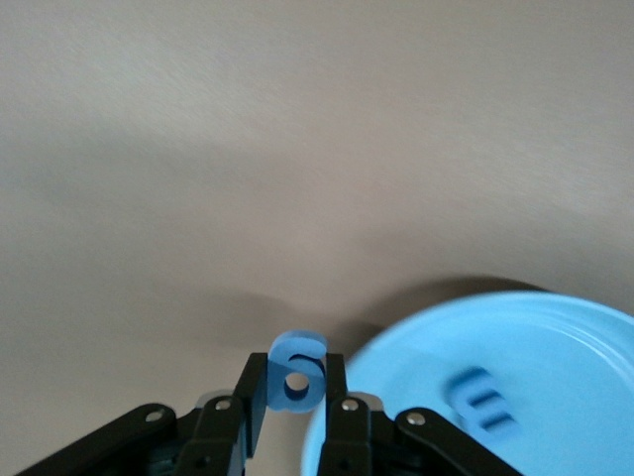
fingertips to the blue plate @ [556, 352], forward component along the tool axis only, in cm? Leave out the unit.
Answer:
2.4
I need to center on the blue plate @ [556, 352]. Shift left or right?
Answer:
right
